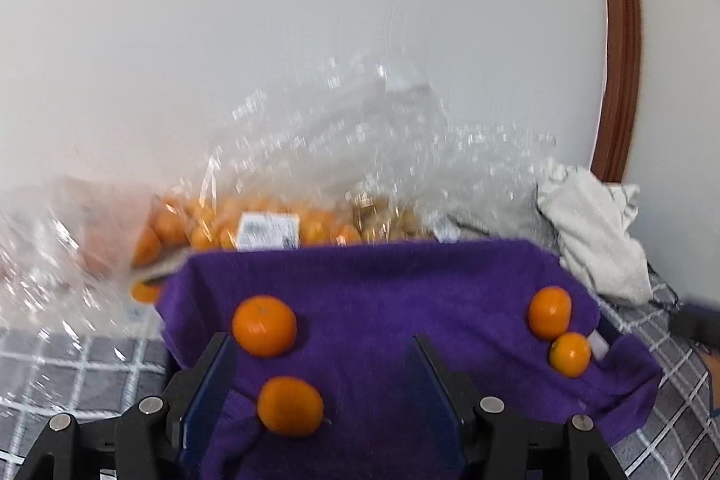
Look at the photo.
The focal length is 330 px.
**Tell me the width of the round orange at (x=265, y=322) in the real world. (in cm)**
4

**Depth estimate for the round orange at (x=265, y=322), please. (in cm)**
20

